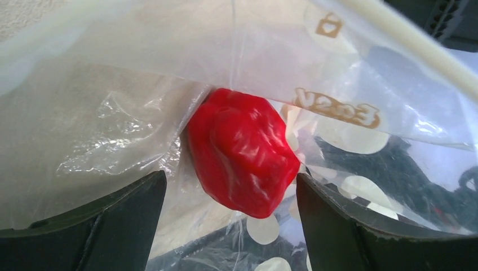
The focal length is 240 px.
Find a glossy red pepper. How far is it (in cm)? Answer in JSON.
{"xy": [246, 162], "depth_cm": 13.9}
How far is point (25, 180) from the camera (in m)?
0.100
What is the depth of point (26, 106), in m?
0.089
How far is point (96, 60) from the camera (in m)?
0.102
